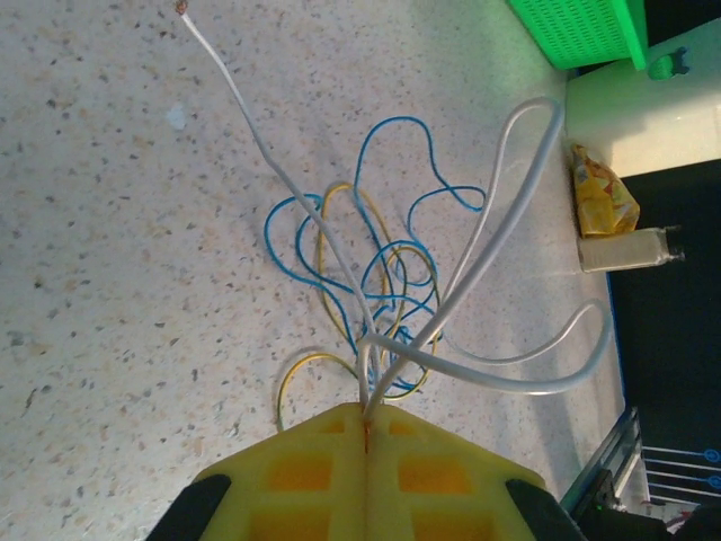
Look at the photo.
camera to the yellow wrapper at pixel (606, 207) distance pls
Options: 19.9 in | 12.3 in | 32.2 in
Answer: 19.9 in
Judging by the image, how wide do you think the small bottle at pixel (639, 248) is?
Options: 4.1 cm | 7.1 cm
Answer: 4.1 cm
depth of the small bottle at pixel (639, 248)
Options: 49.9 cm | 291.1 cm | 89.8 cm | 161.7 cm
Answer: 49.9 cm
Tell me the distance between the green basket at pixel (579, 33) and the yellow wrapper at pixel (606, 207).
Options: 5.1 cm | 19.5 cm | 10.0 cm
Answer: 19.5 cm
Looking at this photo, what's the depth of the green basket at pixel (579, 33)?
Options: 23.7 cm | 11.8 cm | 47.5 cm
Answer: 47.5 cm
